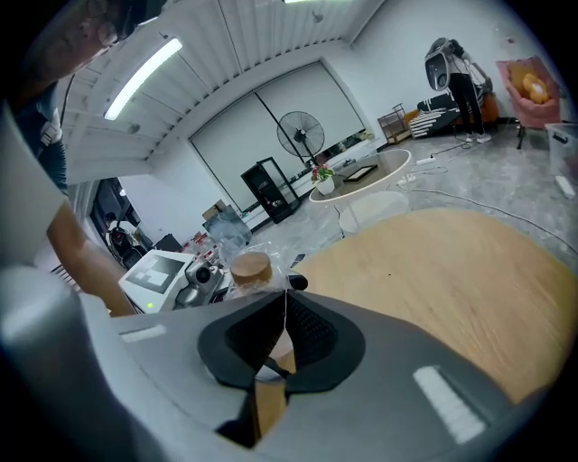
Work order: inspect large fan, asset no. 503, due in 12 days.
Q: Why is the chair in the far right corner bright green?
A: The chair in the far right corner is actually pink, not green.
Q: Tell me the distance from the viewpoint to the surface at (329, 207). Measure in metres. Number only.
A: 1.72
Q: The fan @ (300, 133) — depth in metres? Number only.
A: 1.91
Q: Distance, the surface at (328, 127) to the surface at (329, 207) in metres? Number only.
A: 2.09
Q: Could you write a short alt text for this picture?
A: A fisheye view past a black gripper shows a wooden tabletop in a white-walled room with people and furniture in the background.
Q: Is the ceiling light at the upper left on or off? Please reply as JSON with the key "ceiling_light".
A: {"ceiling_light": "on"}
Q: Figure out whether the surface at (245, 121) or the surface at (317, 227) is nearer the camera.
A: surface at (317, 227)
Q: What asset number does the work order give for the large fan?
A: The work order gives the large fan's asset number as 503.
